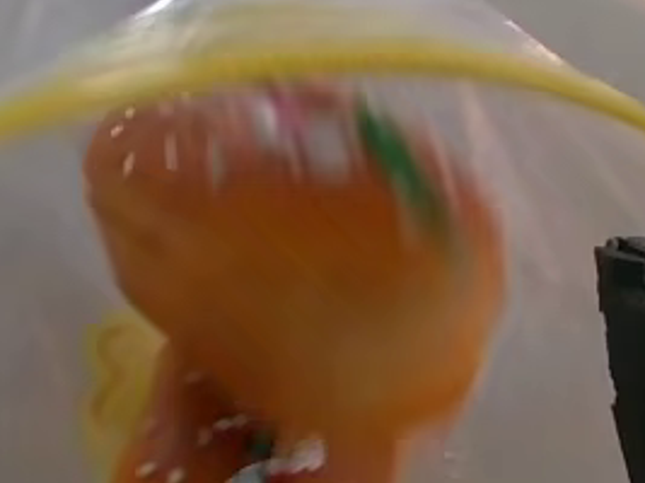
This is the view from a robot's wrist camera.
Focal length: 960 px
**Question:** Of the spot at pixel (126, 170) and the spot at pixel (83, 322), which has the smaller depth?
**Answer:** spot at pixel (126, 170)

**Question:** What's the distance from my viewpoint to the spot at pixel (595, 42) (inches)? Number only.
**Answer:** 11.3

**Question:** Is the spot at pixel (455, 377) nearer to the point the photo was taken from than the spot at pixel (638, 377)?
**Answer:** No.

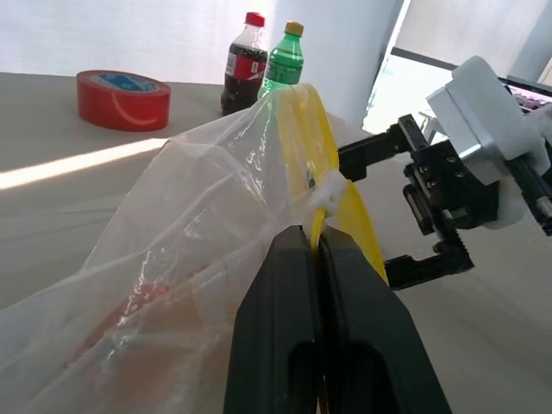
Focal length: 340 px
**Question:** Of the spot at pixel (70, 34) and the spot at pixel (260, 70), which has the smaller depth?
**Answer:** spot at pixel (260, 70)

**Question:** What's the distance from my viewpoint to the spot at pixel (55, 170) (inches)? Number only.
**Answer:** 12.0

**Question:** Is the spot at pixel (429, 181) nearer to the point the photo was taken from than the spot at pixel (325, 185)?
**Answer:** No.

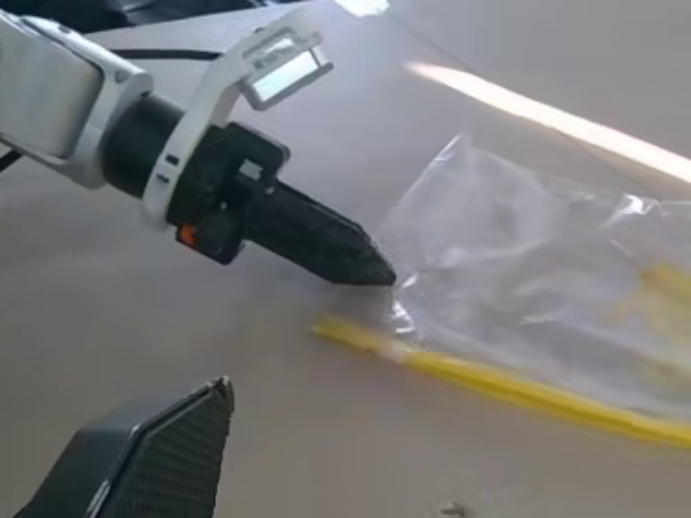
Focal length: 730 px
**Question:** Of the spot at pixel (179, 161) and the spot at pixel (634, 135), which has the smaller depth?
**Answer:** spot at pixel (179, 161)

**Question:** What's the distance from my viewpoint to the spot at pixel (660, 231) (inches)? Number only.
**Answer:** 15.2

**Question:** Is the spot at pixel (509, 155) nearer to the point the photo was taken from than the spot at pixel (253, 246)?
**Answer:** No.

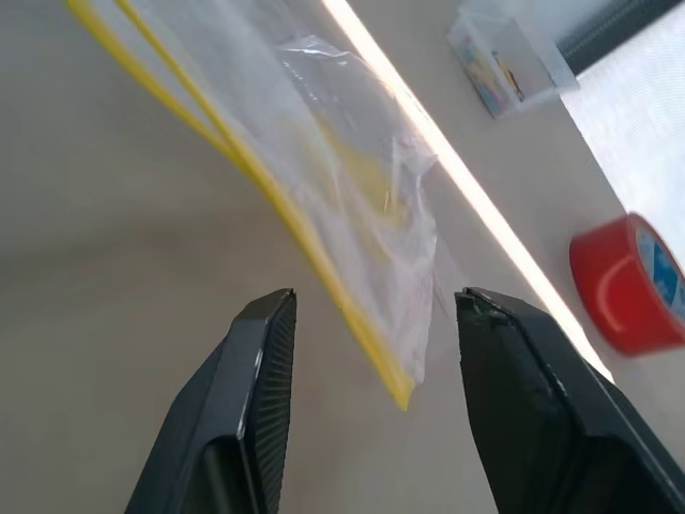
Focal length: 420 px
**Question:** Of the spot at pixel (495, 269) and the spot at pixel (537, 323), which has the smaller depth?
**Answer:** spot at pixel (537, 323)

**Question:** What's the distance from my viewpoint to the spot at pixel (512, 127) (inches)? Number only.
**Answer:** 15.3

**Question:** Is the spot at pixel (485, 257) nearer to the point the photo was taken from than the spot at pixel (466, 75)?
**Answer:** Yes.

